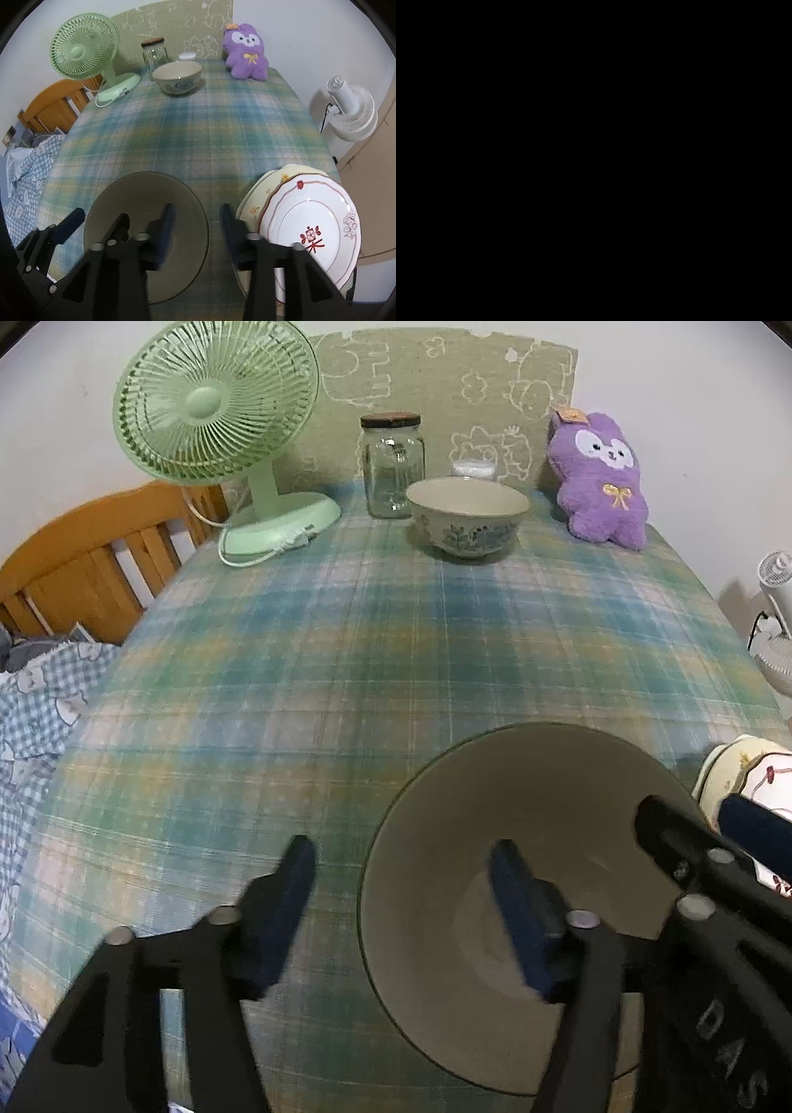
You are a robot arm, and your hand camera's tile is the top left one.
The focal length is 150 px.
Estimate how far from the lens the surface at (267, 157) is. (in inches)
9.5 inches

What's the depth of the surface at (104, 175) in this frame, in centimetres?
25.0 centimetres

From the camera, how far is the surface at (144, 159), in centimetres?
26.0 centimetres

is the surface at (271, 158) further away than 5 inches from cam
Yes

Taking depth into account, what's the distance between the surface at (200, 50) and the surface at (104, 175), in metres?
0.513 metres

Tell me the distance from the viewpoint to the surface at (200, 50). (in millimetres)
431 millimetres

